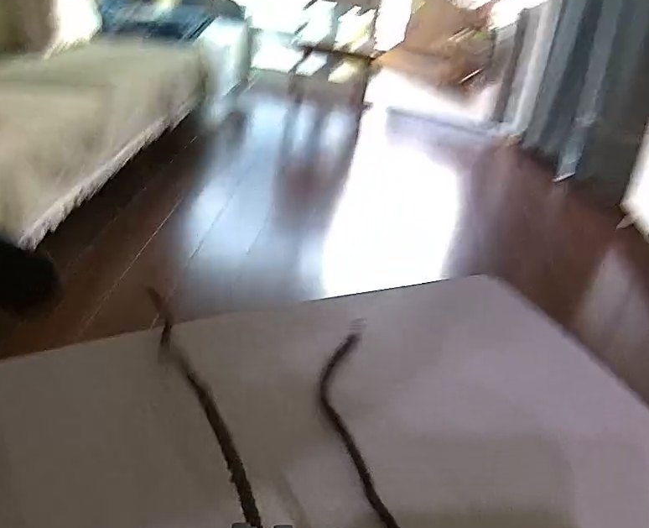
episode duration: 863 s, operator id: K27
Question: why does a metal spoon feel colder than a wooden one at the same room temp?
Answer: Metal conducts heat away from your hand faster than wood does.

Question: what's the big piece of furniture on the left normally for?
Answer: Sitting or lounging

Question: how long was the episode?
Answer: 863 s

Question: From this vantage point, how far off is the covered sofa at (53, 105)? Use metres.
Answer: 1.53

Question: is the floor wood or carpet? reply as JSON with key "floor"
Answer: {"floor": "wood"}

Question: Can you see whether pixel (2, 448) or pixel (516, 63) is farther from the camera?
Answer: pixel (516, 63)

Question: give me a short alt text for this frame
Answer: Blurry sunlit room with dark wood floor

